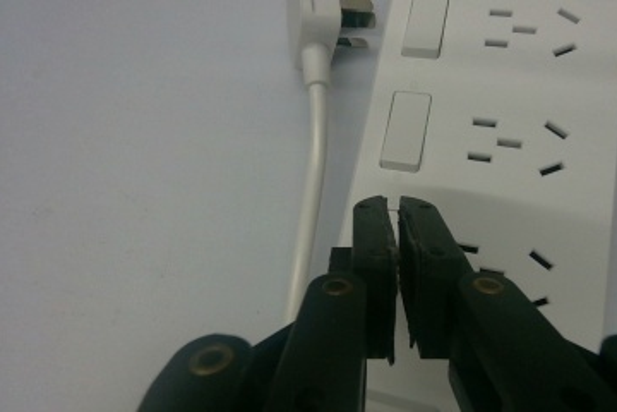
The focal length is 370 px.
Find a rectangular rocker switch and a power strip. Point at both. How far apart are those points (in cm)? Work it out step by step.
Rectangular rocker switch: pixel (405, 131), depth: about 13.2 cm
Power strip: pixel (588, 103), depth: about 12.4 cm
Difference in the image plane: about 6.1 cm
Depth difference = 13.2 - 12.4 = 0.8 cm
Total distance = sqrt(difference in the image plane^2 + depth difference^2) = sqrt(6.1^2 + 0.8^2) = 6.2 cm
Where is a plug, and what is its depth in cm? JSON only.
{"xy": [328, 21], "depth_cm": 14.3}
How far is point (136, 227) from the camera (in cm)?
17.2
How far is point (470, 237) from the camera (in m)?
0.122
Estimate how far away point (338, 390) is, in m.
0.049
